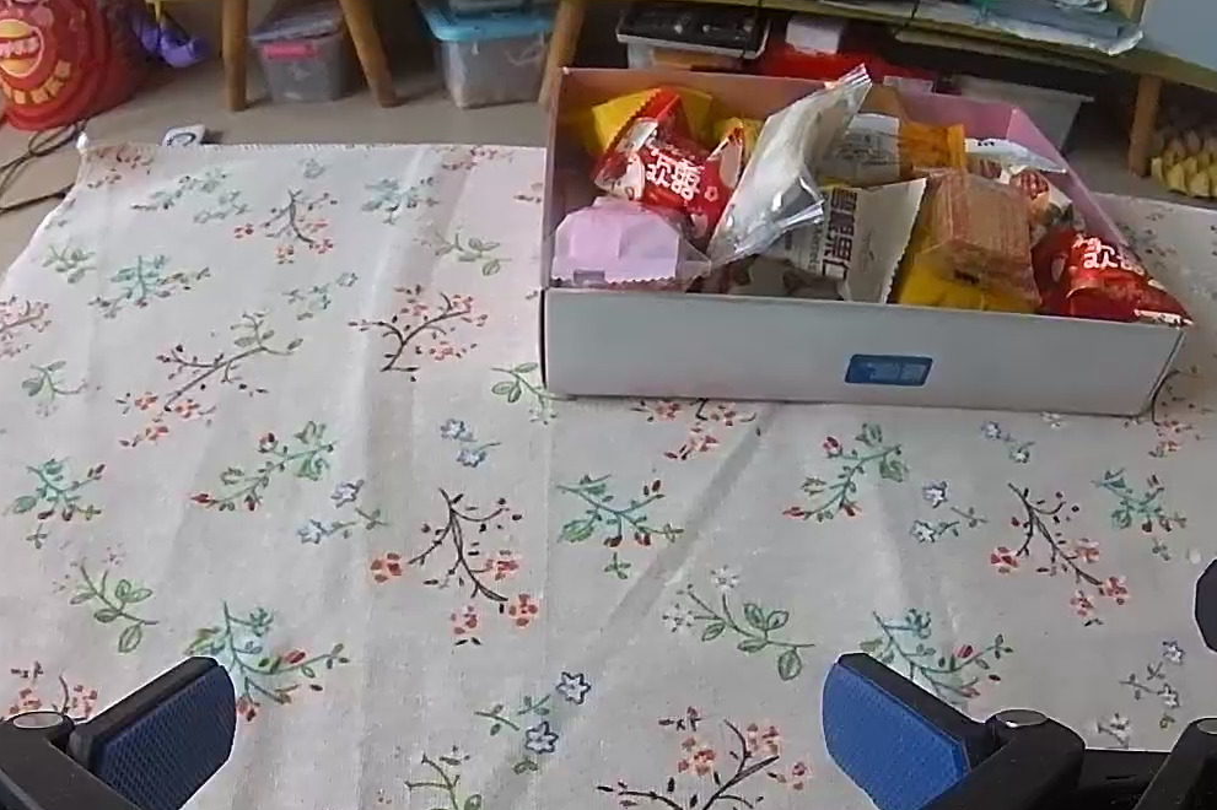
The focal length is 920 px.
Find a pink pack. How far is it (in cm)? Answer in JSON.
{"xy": [617, 248], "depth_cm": 28.5}
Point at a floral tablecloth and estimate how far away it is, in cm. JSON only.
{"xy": [310, 457], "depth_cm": 31.6}
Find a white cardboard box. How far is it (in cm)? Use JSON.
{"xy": [850, 365], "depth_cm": 31.0}
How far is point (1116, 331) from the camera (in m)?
0.289
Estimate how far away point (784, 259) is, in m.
0.318
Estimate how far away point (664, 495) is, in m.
0.301
